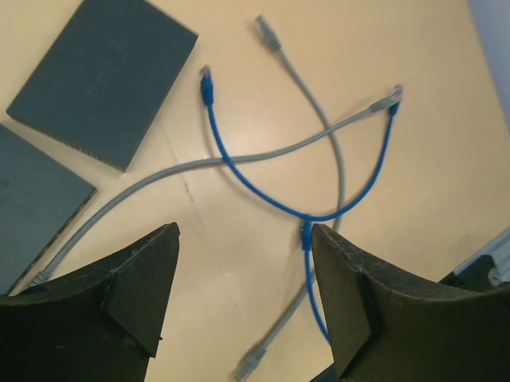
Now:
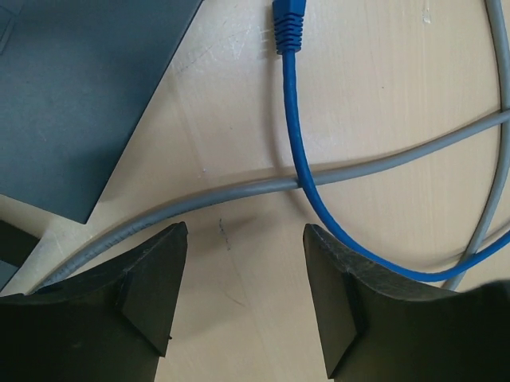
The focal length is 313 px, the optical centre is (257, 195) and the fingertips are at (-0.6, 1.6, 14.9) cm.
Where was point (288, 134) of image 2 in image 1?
[216, 140]
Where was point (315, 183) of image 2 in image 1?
[235, 164]
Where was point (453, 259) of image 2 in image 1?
[334, 208]
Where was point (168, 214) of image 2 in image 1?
[156, 178]
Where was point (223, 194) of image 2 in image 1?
[185, 166]
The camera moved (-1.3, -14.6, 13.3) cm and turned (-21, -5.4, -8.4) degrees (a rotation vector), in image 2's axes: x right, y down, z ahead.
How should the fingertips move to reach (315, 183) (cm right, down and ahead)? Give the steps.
Match in image 1: (235, 164)
Lens distortion: small
With the camera's turn undone = (235, 164) rotated by (21, 5.4, 8.4) degrees = (278, 37)
Parallax in y = 37 - 183 = -146 px
Pixels from centre = 37 - 195 = -158 px
Depth = (focal length × move down - pixels from centre × move ahead) / parallax = (313 × (-14.6) - (-158) × 13.3) / (-146) = (-4569.8 - (-2101.4)) / (-146) = -2468.4 / (-146) = 16.9 cm
Right of the camera = (x - centre x) × depth / focal length = (315 - 257) × 16.9 / 313 = 3.1 cm
Down from the camera = (y - centre y) × depth / focal length = (183 - 195) × 16.9 / 313 = -0.6 cm
Offset = (right, down, depth) - fingertips = (3.1, -0.6, 16.9) - (-0.6, 1.6, 14.9) = (3.7, -2.2, 2.0) cm
Is that point where the fingertips would close? no
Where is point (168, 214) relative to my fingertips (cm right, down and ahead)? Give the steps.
Match in image 1: (156, 178)
Lens distortion: small
With the camera's turn undone = (156, 178) rotated by (21, 5.4, 8.4) degrees = (192, 43)
Parallax in y = 43 - 214 = -171 px
Pixels from centre = 43 - 195 = -152 px
Depth = (focal length × move down - pixels from centre × move ahead) / parallax = (313 × (-14.6) - (-152) × 13.3) / (-171) = (-4569.8 - (-2021.6)) / (-171) = -2548.2 / (-171) = 14.9 cm
Right of the camera = (x - centre x) × depth / focal length = (168 - 257) × 14.9 / 313 = -4.2 cm
Down from the camera = (y - centre y) × depth / focal length = (214 - 195) × 14.9 / 313 = 0.9 cm
Offset = (right, down, depth) - fingertips = (-4.2, 0.9, 14.9) - (-0.6, 1.6, 14.9) = (-3.6, -0.7, 0.0) cm
Is that point where the fingertips would close? maybe
